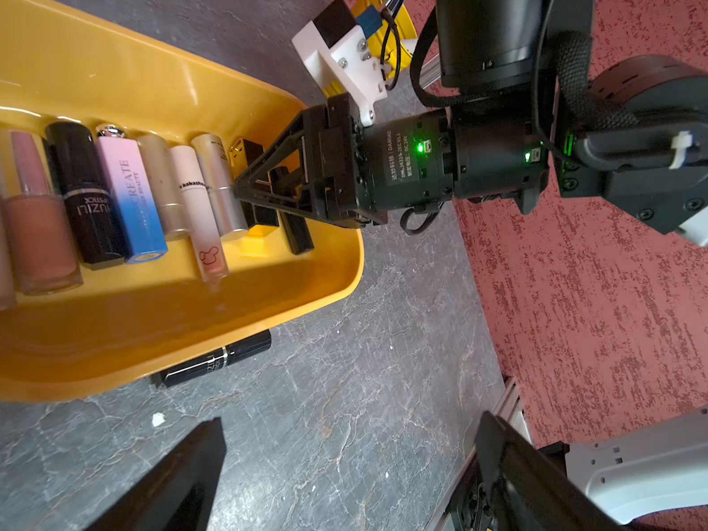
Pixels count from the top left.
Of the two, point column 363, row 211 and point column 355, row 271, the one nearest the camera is point column 363, row 211.
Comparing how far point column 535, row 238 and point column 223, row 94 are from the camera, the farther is point column 535, row 238.
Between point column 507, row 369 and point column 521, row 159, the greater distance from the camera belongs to point column 507, row 369.
